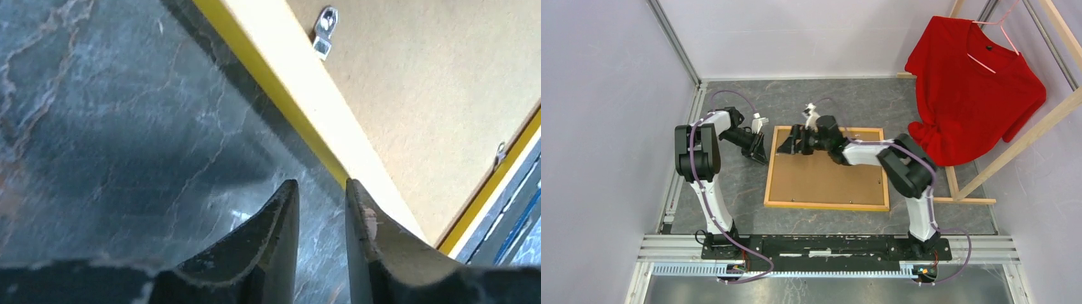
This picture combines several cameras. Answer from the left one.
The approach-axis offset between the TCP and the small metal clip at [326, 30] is 3.4 cm.
